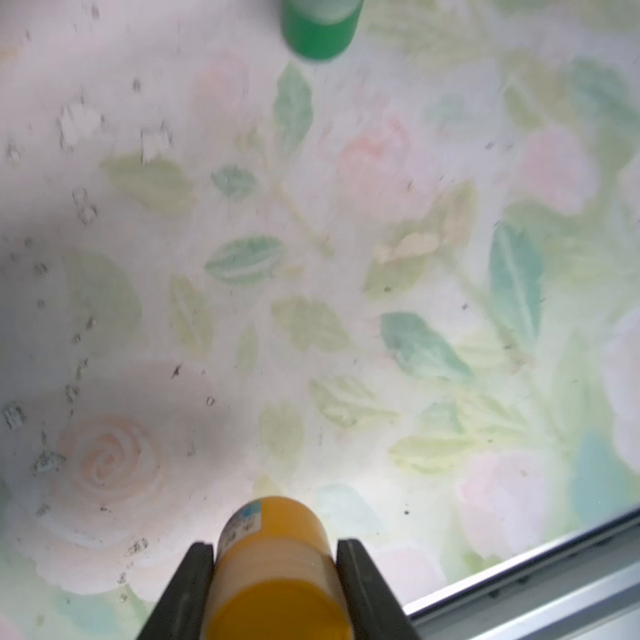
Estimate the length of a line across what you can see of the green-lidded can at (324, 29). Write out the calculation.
Real size ≈ 3.0 cm
Endpoints: (282, 29), (355, 29)
Size in pixels = 355 - 282 = 73 px
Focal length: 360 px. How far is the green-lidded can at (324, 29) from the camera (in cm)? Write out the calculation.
Depth = focal length × real size / size in pixels = 360 × 3.0 / 73 = 14.8 cm
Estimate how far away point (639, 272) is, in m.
0.163
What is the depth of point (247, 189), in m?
0.161
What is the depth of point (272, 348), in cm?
16.3
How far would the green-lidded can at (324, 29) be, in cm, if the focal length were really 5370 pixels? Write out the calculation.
Depth = focal length × real size / size in pixels = 5370 × 3.0 / 73 = 220.7 cm
